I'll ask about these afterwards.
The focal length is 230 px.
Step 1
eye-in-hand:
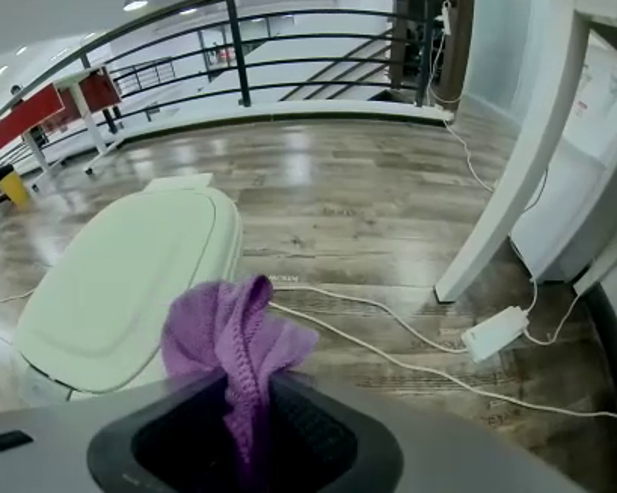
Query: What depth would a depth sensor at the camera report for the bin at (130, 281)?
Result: It's about 147 millimetres away.
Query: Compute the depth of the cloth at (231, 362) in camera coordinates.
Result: 96 millimetres from the camera.
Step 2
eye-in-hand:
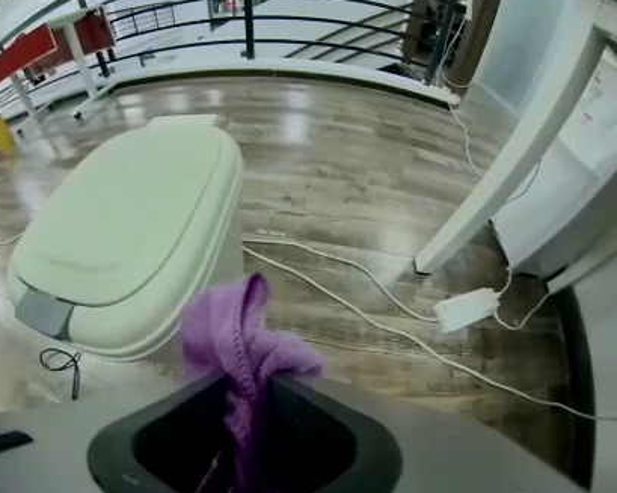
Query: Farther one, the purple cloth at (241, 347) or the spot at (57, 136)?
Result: The spot at (57, 136), it's more distant.
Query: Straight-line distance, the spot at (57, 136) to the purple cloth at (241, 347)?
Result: My estimate is 2022 millimetres.
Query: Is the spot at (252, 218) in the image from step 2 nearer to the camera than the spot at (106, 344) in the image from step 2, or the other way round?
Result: The spot at (106, 344) in the image from step 2 is closer to the camera.
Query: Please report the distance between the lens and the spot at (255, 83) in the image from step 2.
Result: 1409 millimetres.
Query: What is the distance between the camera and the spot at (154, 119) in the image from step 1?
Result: Estimated at 1783 millimetres.
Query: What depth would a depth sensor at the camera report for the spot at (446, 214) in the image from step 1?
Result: Around 911 millimetres.
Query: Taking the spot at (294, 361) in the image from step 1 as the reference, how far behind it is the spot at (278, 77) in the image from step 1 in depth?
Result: 2442 millimetres, approximately.
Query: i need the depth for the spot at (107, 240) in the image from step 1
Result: It's 181 millimetres away.
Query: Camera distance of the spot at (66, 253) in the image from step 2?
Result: Roughly 115 millimetres.
